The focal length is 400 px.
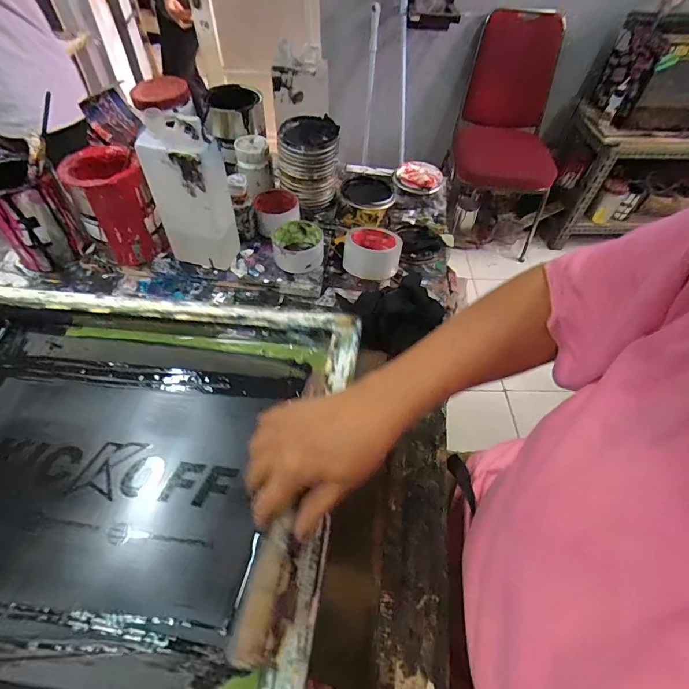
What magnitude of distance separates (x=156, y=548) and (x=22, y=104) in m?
1.17

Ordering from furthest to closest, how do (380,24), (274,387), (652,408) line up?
(380,24)
(274,387)
(652,408)

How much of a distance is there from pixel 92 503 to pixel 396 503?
1.073 feet

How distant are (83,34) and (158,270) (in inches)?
63.92

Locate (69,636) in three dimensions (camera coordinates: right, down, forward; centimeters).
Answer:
(-24.2, 25.7, 35.4)

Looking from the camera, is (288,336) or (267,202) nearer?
(288,336)

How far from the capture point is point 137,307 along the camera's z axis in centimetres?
54.5

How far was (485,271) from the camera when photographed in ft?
6.28

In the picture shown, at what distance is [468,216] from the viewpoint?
78.45 inches

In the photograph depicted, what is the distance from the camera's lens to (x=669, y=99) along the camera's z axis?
1.64 metres

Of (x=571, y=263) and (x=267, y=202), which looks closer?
(x=571, y=263)

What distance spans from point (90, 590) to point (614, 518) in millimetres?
434

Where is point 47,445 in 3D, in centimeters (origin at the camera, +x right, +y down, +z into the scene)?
(-34.5, 11.7, 46.6)

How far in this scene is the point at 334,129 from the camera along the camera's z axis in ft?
2.20

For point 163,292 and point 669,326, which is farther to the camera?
point 163,292

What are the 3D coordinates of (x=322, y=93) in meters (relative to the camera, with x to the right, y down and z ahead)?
(-0.038, -0.443, 0.710)

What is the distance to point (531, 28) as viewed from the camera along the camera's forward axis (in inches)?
67.08

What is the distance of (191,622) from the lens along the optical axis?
14.07 inches

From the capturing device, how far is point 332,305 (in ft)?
2.14

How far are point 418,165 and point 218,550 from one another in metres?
0.81

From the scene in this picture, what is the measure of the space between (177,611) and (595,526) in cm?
34.9

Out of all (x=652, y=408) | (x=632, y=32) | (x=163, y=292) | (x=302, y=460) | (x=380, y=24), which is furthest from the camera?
(x=632, y=32)

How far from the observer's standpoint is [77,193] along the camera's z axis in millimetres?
561
